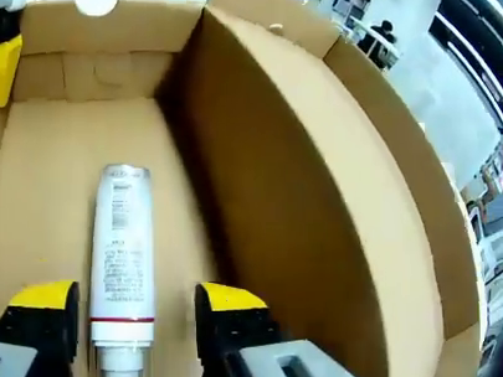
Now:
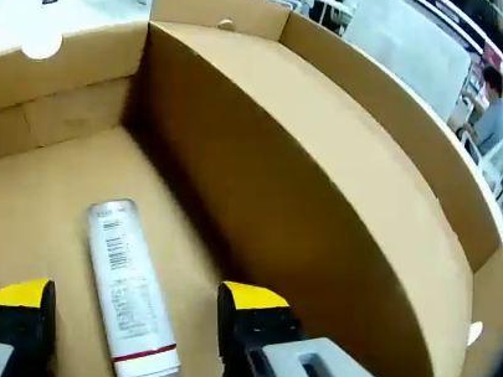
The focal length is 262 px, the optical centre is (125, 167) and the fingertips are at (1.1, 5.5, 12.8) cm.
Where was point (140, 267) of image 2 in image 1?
[139, 233]
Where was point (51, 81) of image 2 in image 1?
[96, 39]
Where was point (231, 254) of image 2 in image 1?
[228, 241]
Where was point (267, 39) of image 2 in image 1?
[312, 54]
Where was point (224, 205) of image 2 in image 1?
[232, 192]
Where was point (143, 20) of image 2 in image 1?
[199, 3]
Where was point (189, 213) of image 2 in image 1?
[197, 193]
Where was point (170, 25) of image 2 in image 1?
[224, 14]
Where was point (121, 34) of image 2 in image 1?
[174, 10]
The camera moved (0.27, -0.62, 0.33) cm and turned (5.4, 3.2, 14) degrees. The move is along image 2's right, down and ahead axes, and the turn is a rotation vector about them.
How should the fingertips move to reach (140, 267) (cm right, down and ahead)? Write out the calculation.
Same point in image 1: (139, 233)
Lens distortion: too large to triangulate
Depth: about 11.1 cm
Right of the camera: about 0.7 cm
Down from the camera: about 4.4 cm
Offset = (right, down, depth) - fingertips = (0.7, 4.4, 11.1) - (1.1, 5.5, 12.8) = (-0.4, -1.1, -1.7) cm
Would closing now pinch that exact spot? maybe
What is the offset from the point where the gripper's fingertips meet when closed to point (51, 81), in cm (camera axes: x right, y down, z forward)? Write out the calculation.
Same point in image 1: (96, 39)
Lens distortion: too large to triangulate
Depth: about 17.1 cm
Right of the camera: about -5.2 cm
Down from the camera: about -6.1 cm
Offset = (right, down, depth) - fingertips = (-5.2, -6.1, 17.1) - (1.1, 5.5, 12.8) = (-6.3, -11.6, 4.3) cm
Would closing now pinch that exact spot? no
